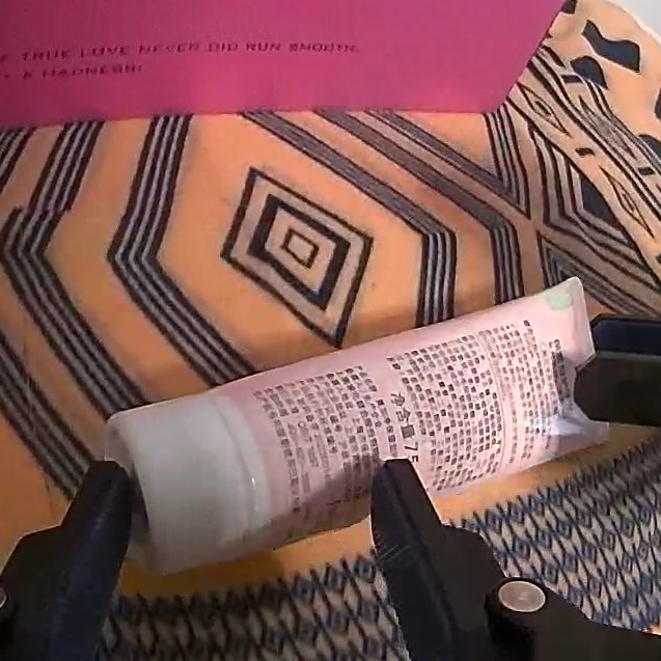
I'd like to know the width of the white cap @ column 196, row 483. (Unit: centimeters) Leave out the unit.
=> 2
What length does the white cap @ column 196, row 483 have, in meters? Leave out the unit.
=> 0.03
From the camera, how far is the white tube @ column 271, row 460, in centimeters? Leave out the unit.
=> 11
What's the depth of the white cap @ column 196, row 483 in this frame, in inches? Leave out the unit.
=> 4
